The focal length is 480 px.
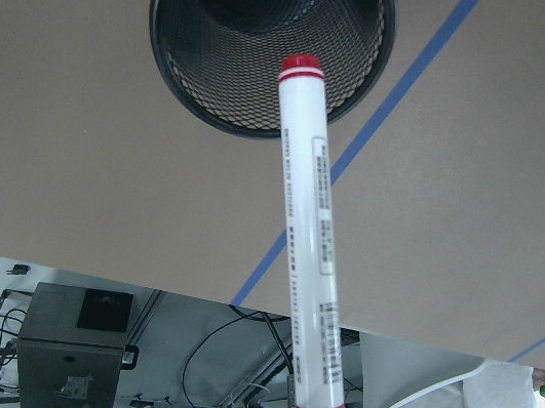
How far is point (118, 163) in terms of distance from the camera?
1.128 ft

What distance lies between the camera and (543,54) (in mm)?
310

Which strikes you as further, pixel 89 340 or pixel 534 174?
pixel 89 340

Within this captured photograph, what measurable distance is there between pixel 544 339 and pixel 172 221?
511mm

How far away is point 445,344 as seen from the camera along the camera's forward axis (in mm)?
585

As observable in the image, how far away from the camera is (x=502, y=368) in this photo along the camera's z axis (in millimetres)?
836

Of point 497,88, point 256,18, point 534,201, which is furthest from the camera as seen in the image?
point 534,201

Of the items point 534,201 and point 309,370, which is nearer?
point 309,370

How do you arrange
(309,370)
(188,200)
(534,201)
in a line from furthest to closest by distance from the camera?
(534,201) → (188,200) → (309,370)

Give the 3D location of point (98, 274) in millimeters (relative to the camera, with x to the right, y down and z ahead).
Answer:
(-154, 62, 426)

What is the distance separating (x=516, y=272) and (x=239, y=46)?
0.388m

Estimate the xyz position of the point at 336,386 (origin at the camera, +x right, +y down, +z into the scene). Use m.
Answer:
(0.019, 0.055, 0.143)

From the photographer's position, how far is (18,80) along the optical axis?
29.3 cm

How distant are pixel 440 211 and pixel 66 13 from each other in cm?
31.8

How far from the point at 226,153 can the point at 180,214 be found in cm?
7.2

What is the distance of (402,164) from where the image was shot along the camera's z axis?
14.51 inches

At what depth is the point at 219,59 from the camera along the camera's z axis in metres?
0.240

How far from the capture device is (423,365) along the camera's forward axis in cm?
96.0

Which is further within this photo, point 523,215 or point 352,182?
point 523,215

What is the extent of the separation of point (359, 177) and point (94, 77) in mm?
203

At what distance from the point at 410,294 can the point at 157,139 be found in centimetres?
31.2

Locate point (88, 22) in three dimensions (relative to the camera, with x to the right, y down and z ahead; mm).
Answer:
(-104, -103, 272)

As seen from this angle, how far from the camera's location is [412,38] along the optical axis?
0.967 feet
